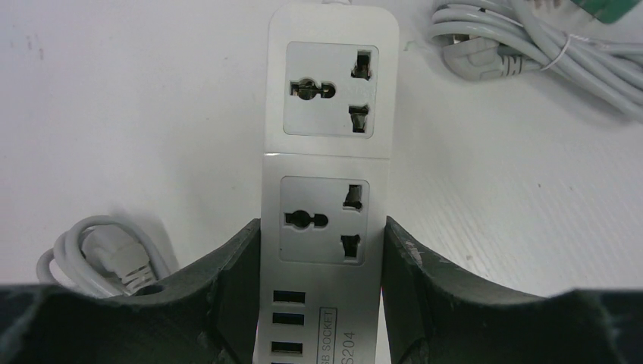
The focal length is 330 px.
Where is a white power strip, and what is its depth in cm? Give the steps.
Position in the image: (334, 42)
Endpoints: (262, 182), (386, 187)
Span in pixels = √((386 − 262)² + (187 − 182)²) = 124 px
Physical span ≈ 4.7 cm
Depth = focal length × physical span / span in pixels = 330 × 4.7 / 124 = 12.5 cm
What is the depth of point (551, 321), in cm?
4.1
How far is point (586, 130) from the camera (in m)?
0.227
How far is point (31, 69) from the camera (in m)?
0.265
